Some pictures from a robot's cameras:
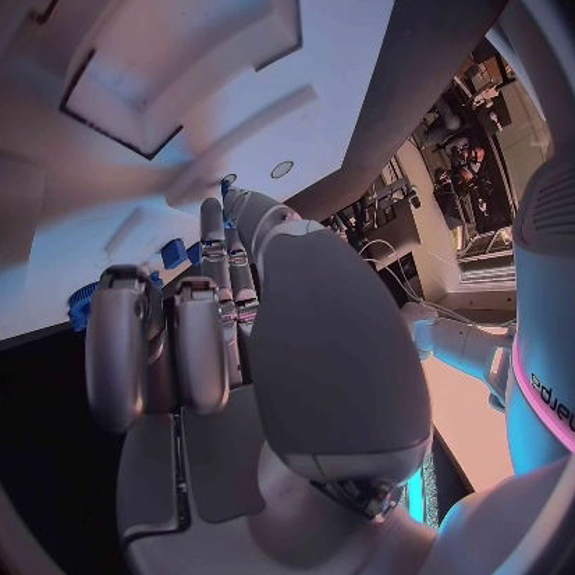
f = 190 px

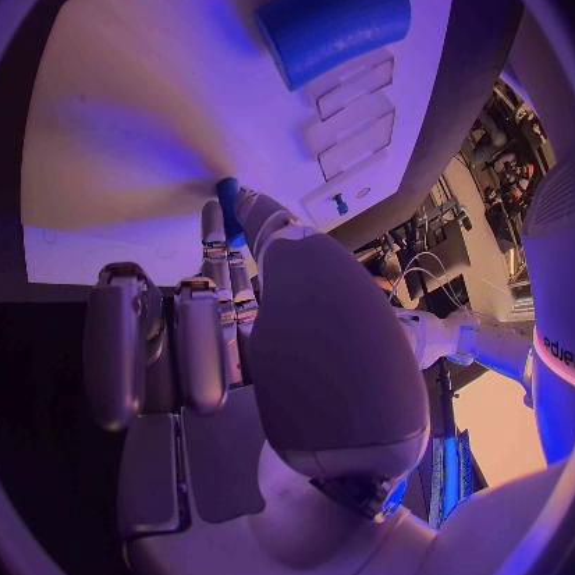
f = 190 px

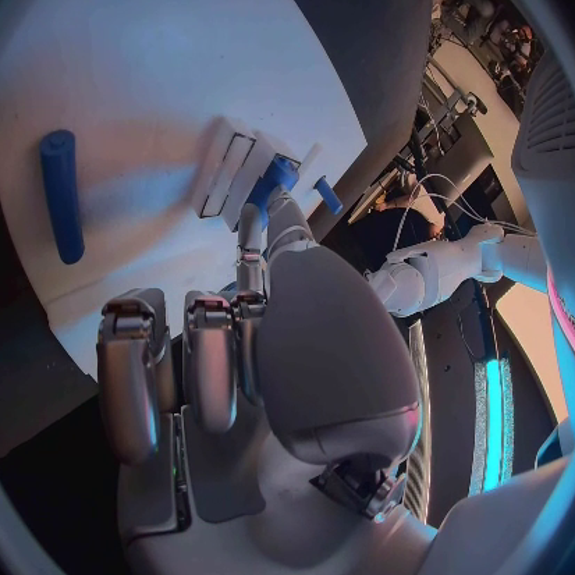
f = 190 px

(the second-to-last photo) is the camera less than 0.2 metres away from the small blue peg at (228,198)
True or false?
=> true
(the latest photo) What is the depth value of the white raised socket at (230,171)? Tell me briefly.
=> Maybe 0.105 metres.
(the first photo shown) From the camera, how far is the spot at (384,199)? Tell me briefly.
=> About 1.274 metres.
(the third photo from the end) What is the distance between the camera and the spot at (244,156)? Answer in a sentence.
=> It's 0.106 metres away.
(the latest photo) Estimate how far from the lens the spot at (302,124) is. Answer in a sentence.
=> The spot at (302,124) sits about 0.133 metres away.
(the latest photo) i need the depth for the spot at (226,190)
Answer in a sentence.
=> The spot at (226,190) sits about 0.115 metres away.
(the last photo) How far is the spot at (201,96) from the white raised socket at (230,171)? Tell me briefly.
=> Straight line: 0.043 metres.
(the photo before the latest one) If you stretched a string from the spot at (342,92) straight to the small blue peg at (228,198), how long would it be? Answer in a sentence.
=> I'd say 0.090 metres.
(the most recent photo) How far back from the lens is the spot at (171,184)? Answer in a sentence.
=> The camera is 0.091 metres from the spot at (171,184).
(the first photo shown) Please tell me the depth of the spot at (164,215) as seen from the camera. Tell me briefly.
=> Somewhere near 0.116 metres.
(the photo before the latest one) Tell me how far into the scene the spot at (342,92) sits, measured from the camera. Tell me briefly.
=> 0.083 metres.
